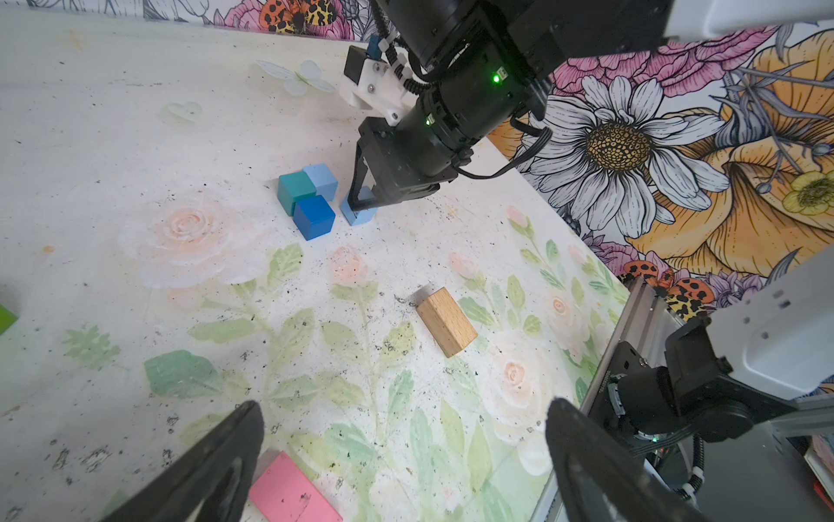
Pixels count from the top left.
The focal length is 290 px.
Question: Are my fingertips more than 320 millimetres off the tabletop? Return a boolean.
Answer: False

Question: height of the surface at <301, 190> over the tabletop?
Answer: Around 31 millimetres

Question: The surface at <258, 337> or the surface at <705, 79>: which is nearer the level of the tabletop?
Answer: The surface at <258, 337>

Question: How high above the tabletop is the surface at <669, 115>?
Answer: Around 204 millimetres

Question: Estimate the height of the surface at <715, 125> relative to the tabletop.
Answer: Around 228 millimetres

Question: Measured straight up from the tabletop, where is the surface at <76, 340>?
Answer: Around 0 millimetres

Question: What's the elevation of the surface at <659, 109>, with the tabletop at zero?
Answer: Around 202 millimetres

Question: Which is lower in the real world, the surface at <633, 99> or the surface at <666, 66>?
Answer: The surface at <633, 99>

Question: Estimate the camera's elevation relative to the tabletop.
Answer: Around 271 millimetres

